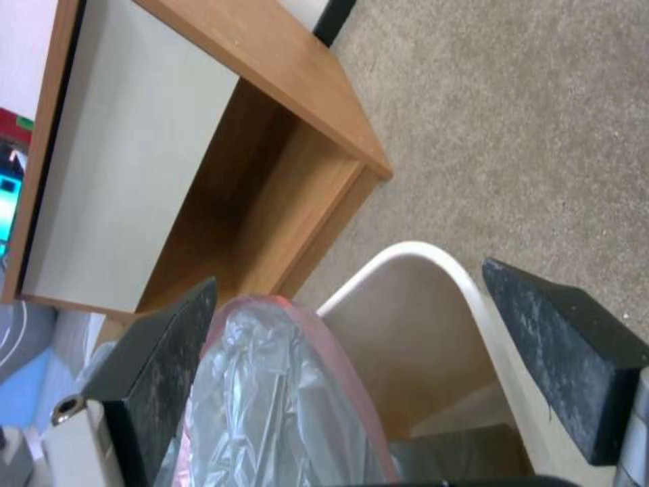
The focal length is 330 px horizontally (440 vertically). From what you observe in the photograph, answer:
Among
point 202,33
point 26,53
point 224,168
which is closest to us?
point 202,33

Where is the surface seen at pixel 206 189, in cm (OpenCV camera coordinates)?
(-30.1, -10.7, 82.8)

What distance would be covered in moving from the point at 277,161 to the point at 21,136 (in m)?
0.653

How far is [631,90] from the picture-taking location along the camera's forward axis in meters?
0.341

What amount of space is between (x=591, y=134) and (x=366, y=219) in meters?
0.321

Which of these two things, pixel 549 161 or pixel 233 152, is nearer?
pixel 549 161

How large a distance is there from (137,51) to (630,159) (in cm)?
51.1

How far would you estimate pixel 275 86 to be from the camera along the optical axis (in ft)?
1.321

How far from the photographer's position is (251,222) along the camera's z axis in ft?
2.461

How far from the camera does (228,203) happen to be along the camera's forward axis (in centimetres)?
85.0

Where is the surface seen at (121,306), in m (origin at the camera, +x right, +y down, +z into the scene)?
(-0.335, 0.075, 0.535)

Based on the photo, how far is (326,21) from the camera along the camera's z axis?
0.749 m

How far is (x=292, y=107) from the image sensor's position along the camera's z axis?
427mm

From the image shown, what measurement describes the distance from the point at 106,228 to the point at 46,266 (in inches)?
3.46

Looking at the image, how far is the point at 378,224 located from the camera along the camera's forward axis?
0.564 metres

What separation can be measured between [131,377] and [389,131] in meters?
0.555

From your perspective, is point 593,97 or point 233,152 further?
point 233,152

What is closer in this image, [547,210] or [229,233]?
[547,210]

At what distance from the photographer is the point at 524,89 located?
421mm

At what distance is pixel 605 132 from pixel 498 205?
118 mm

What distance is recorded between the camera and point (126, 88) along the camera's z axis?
356 mm

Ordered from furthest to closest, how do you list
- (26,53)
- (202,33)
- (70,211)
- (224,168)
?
(224,168), (26,53), (70,211), (202,33)

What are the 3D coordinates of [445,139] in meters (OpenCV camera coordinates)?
(0.179, -0.119, 0.494)
